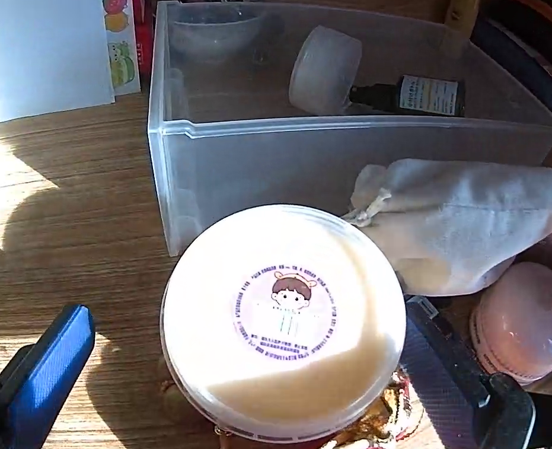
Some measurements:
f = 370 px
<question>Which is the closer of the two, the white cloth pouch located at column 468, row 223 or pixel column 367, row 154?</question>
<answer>The white cloth pouch located at column 468, row 223 is in front.</answer>
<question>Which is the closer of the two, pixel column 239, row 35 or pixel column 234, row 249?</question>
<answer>Pixel column 234, row 249 is in front.</answer>
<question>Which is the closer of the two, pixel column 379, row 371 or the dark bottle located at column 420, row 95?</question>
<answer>Pixel column 379, row 371 is in front.</answer>
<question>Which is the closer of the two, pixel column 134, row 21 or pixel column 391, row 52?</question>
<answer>Pixel column 134, row 21 is in front.</answer>
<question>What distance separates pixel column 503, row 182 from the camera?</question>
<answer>Roughly 132 millimeters.</answer>
